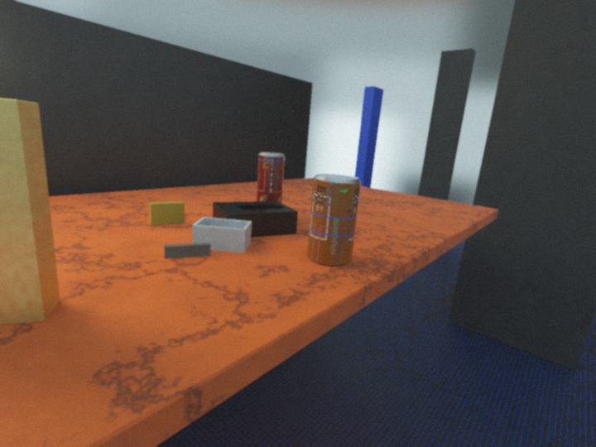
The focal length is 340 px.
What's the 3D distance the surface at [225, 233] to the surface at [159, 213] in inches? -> 7.0
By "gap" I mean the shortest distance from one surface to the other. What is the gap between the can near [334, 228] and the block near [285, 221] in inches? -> 3.7
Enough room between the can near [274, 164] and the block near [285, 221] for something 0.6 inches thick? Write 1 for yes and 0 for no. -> 0
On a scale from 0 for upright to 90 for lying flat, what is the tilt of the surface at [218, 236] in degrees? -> 0
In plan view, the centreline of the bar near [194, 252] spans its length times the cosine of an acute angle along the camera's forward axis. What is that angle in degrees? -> 66
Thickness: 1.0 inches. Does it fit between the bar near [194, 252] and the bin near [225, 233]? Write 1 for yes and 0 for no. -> 0
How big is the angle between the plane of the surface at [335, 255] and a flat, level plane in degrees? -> 90
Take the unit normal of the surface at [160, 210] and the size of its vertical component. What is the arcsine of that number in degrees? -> 0
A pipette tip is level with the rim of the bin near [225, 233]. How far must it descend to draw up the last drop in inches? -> 1.3
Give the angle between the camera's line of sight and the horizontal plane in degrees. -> 14
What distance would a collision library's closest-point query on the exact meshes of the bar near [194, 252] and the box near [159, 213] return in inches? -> 6.3
